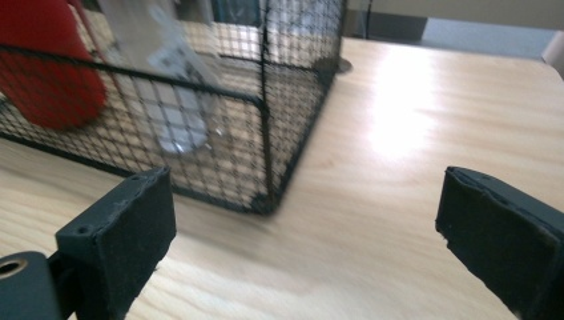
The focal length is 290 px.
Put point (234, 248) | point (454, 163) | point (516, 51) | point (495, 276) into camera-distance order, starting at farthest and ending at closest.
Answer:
point (516, 51) > point (454, 163) > point (234, 248) > point (495, 276)

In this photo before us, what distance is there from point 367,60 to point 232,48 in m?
0.181

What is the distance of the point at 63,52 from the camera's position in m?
0.218

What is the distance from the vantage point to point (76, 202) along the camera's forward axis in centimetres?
21.7

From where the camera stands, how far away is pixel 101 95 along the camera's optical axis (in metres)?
0.289

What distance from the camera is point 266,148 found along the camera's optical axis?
0.175 m

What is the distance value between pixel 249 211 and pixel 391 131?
15.1cm

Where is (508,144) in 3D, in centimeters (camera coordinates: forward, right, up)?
(24.6, 19.5, 1.3)

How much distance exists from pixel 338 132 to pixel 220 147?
0.107 metres

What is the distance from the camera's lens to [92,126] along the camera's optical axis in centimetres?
27.8

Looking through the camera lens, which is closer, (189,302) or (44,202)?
(189,302)

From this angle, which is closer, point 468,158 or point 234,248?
point 234,248

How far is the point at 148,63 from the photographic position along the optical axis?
0.582 feet

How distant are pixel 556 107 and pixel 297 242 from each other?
293mm

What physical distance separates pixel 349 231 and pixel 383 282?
3.7 centimetres

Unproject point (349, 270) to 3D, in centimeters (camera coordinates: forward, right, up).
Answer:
(17.4, 4.1, -6.7)

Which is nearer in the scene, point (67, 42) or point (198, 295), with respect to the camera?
point (198, 295)

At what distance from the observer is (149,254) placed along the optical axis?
0.074m

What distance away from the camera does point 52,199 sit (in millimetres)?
220

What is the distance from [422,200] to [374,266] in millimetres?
66

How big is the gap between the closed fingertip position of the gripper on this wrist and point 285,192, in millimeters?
105

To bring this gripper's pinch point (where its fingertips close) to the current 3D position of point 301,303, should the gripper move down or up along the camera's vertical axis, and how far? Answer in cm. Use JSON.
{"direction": "down", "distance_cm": 7.4}

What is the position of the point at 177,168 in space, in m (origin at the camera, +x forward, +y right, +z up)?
(0.236, -0.085, -0.007)

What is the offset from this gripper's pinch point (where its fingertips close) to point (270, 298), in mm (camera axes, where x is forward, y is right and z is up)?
(53, -15, -72)

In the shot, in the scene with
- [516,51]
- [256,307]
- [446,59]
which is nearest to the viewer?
[256,307]

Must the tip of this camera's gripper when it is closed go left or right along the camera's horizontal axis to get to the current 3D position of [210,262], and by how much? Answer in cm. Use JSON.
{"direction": "left", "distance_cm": 5.3}

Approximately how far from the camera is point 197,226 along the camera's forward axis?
19.9 centimetres
